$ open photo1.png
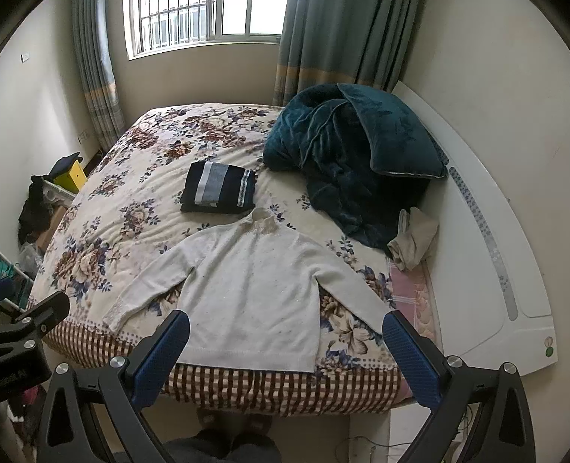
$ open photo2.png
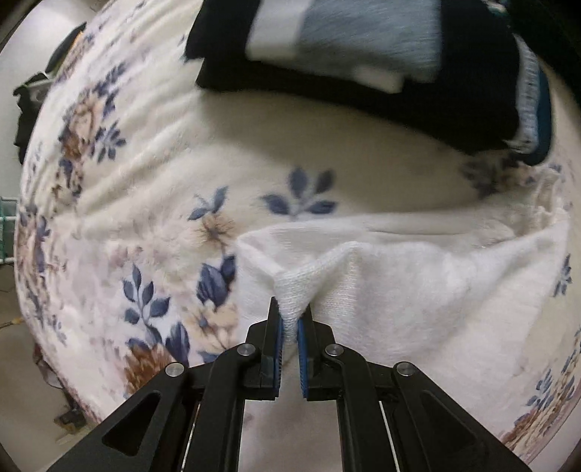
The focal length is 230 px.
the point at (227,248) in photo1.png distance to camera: 32.4 inches.
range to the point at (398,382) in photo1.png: 22.7 inches.
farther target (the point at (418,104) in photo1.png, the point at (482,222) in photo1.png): The point at (418,104) in photo1.png.
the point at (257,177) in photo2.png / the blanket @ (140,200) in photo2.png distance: 4.9 inches.
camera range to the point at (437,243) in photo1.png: 33.6 inches.
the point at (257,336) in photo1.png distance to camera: 25.1 inches.
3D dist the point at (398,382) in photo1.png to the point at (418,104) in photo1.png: 57.8 inches.
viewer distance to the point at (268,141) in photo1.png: 42.6 inches.
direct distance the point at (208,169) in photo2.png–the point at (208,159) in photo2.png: 0.4 inches.
